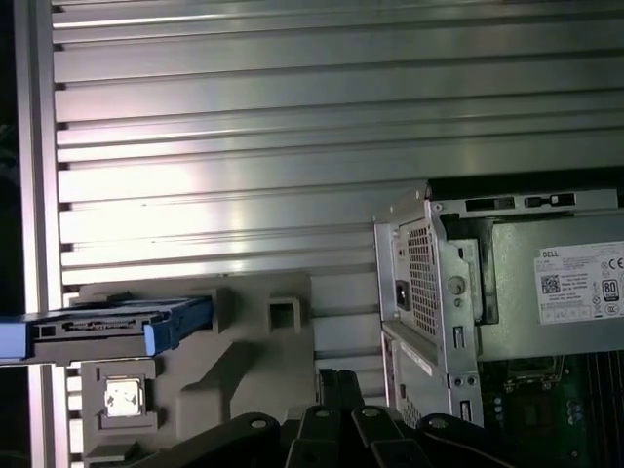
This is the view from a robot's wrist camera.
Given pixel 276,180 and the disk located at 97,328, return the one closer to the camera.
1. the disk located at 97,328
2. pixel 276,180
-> 1
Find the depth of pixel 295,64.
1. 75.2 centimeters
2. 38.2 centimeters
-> 2
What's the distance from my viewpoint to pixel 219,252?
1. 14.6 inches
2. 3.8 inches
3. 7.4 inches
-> 1
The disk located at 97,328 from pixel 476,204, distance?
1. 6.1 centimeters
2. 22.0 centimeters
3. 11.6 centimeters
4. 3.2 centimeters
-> 2
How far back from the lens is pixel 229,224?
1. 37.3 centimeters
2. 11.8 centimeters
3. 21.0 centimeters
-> 1
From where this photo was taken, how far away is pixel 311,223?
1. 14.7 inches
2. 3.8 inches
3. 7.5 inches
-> 1
